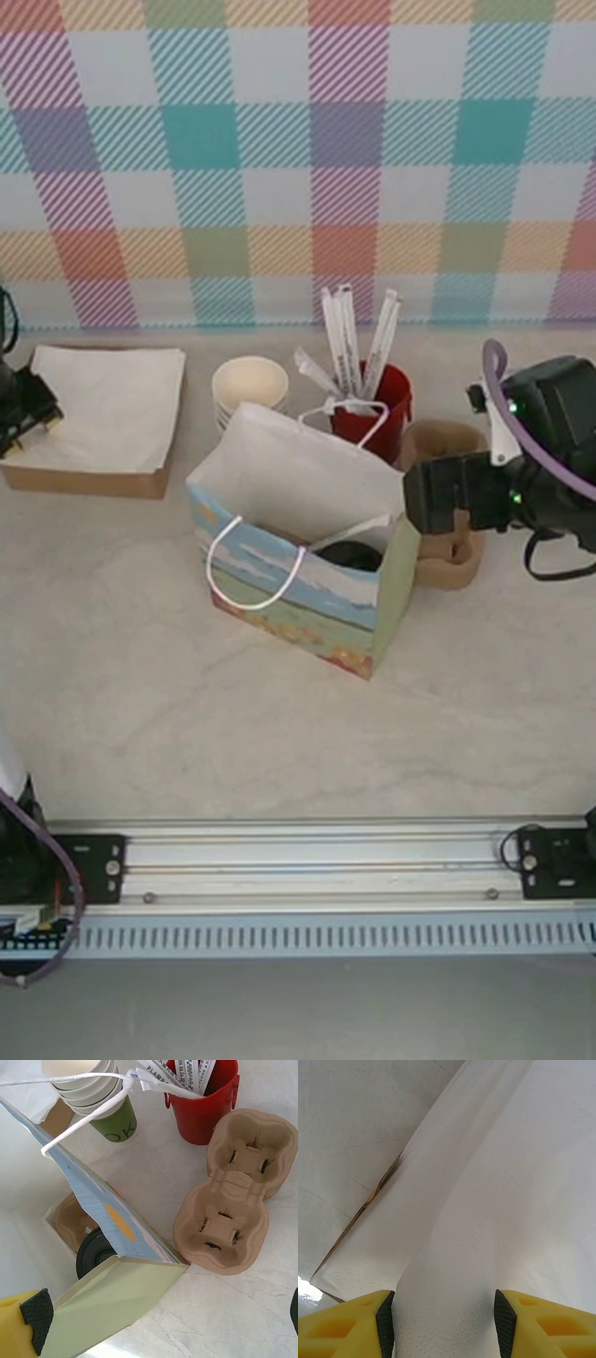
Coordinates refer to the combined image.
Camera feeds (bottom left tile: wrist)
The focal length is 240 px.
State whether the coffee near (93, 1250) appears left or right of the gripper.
Should be left.
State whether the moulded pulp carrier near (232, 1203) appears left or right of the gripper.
Should be right.
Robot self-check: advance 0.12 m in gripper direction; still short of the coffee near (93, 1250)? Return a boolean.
True
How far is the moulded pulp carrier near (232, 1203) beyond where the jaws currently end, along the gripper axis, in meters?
0.211 m from the fingertips.
